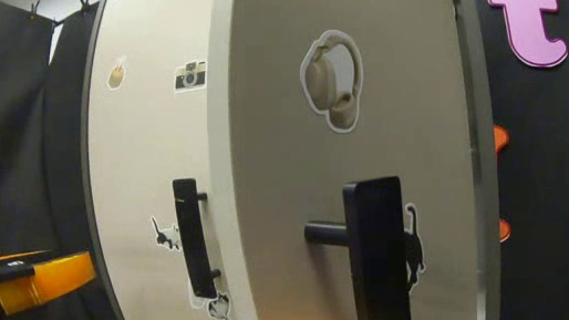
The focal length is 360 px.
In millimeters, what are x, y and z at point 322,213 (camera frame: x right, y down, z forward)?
(14, 23, 134)

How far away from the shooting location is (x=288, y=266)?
0.398 ft

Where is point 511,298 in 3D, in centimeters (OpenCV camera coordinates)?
(37.1, 27.5, 46.9)

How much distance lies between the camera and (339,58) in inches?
5.78

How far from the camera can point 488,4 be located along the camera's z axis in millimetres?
484

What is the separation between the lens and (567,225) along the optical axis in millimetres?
435

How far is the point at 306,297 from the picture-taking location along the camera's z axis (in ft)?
0.402

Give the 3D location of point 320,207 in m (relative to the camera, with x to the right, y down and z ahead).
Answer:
(0.013, 0.021, 0.134)

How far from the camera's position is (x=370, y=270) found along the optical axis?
107mm

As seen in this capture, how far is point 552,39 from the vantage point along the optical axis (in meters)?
0.442

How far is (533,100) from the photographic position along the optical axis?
46.2 cm

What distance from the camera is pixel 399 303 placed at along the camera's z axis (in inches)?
4.31

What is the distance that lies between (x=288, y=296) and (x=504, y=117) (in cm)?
51.9
